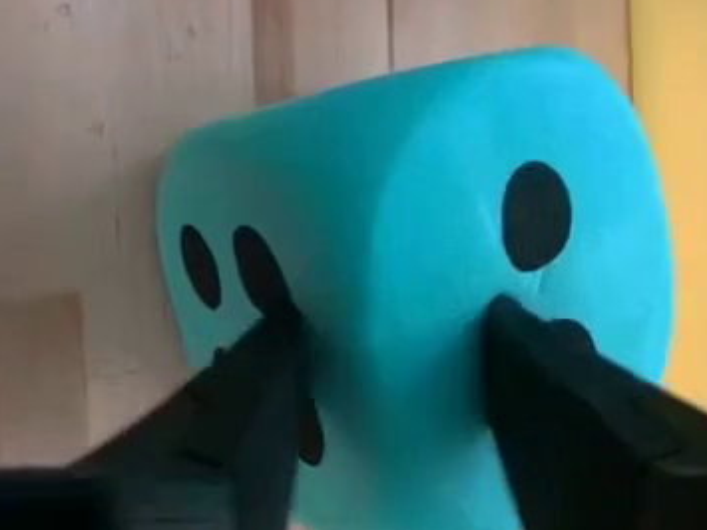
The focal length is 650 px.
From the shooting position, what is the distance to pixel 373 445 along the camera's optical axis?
0.307 feet

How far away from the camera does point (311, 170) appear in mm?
91

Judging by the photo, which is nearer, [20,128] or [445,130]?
[445,130]

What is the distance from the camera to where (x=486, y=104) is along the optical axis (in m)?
0.091

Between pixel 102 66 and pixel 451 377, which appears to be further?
pixel 102 66

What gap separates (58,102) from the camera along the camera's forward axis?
0.375 feet

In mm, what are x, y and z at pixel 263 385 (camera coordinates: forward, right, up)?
(76, -10, -14)

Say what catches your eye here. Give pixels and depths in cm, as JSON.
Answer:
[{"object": "teal die", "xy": [405, 271], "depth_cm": 8.9}]

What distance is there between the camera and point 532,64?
9.5 cm

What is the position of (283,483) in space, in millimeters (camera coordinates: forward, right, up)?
(86, -9, -28)

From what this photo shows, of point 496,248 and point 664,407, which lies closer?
point 664,407

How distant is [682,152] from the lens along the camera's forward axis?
0.756ft

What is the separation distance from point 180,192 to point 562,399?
0.077 m

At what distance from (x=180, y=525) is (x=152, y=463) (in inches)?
0.47

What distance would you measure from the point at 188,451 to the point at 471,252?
0.161 ft

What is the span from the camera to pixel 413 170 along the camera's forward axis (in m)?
0.087

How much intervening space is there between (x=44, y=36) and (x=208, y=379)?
7.4 cm

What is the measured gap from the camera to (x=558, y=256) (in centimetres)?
10.2
